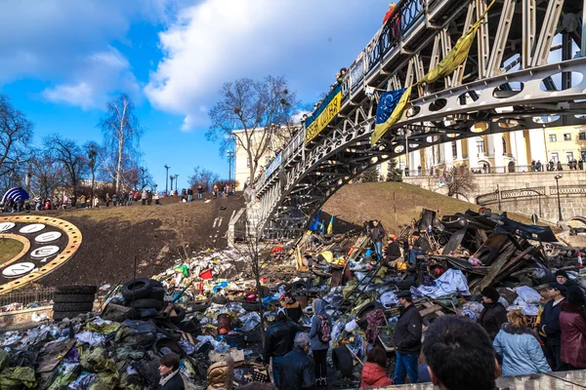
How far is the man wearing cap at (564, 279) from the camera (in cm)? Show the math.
Opposite edges: (555, 271), (571, 286)
Physical span ≈ 33.8 cm
Span in pixels = √((571 - 555)² + (286 - 271)²) = 22 px
Focal length ≈ 380 px
Distance = focal length × physical span / span in pixels = 380 × 33.8 / 22 = 583.8 cm
